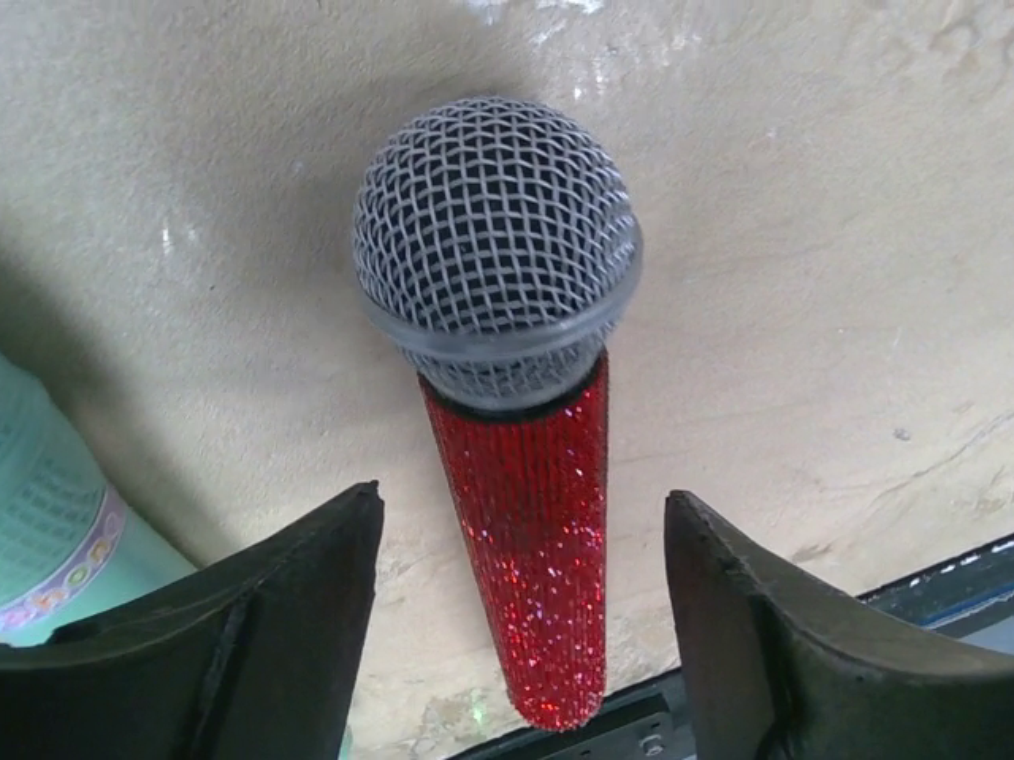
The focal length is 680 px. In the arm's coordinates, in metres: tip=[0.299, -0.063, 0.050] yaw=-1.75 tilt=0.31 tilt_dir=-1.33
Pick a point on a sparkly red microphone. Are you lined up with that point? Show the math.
Sparkly red microphone: pixel (496, 225)
Where the gripper would land: (523, 497)
Offset right in the image ≈ -0.003 m
Offset up in the image ≈ 0.069 m
Image right, in the arm's axes = (cos(yaw), sin(yaw)) = (cos(-1.75), sin(-1.75)) = (-0.178, -0.984)
Image up, in the arm's axes = (-sin(yaw), cos(yaw)) = (0.984, -0.178)
Move = offset right × image right + offset up × image up = -0.003 × (-0.178, -0.984) + 0.069 × (0.984, -0.178) = (0.068, -0.009) m
Target = tip + move = (0.299, -0.063) + (0.068, -0.009) = (0.367, -0.072) m
Distance to move = √(0.068² + (-0.009)²) = 0.069 m
Lined up (within 0.02 m)? 0.069 ≥ 0.02, so no
